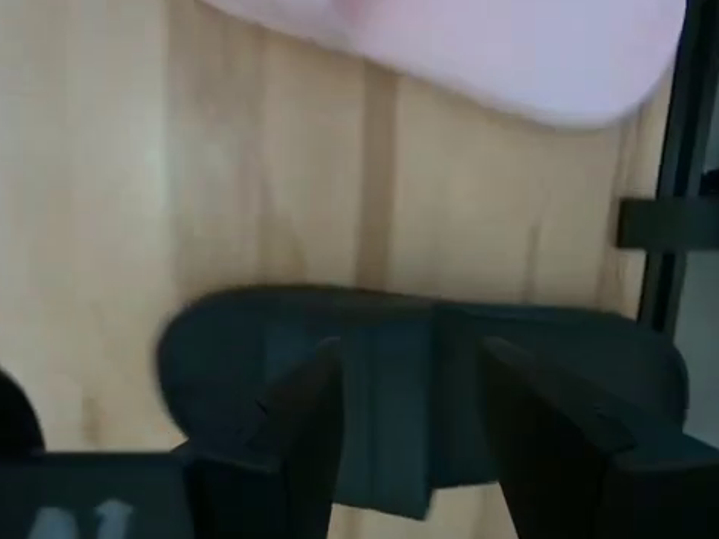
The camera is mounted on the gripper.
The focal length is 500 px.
### For my depth test, please say which of point (357, 355) and point (409, 258) is the farther object.
point (409, 258)

### I need to know if point (151, 377) is closer than 20 in to the camera.
Yes

### What distance is point (415, 275) from the camera at, in inches?
9.5

